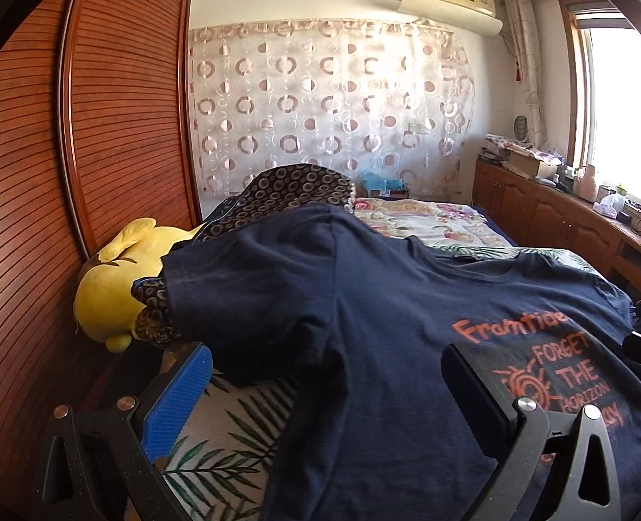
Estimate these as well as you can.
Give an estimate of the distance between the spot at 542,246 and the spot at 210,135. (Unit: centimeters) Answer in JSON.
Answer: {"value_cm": 239.7}
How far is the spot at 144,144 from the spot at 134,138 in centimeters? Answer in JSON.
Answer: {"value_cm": 6.3}
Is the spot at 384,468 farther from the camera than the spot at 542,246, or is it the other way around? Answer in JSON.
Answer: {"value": "spot at 542,246"}
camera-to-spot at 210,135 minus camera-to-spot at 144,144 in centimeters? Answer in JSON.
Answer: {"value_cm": 107.0}
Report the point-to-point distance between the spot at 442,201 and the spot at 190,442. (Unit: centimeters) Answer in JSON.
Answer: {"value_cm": 225.6}
